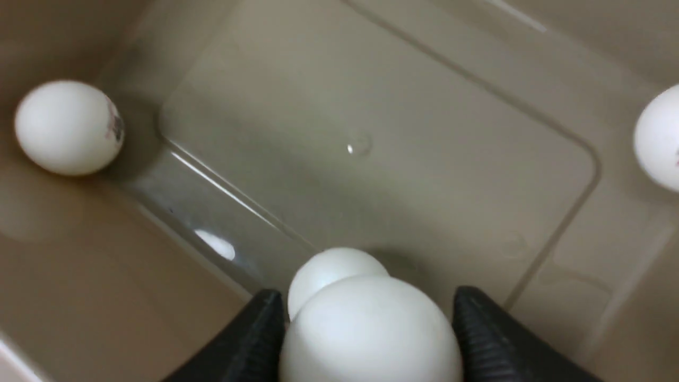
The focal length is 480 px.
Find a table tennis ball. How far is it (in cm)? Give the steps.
Pixel: (67, 120)
Edges: (69, 80), (69, 175)
Size in the image = 175 − 80 = 95 px
Actual size ≈ 3.9 cm
Distance = focal length × actual size ÷ size in the image = 480 × 3.9 ÷ 95 = 19.7 cm
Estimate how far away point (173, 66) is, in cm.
24.5
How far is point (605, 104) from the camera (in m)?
0.215
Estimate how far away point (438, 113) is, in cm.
22.6
